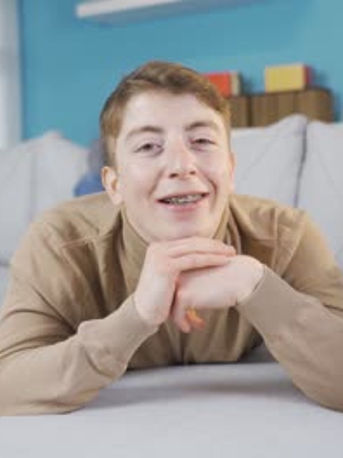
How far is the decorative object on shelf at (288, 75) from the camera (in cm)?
384.9
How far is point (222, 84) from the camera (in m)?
4.004
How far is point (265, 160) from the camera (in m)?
2.016
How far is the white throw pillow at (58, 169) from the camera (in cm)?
267.8
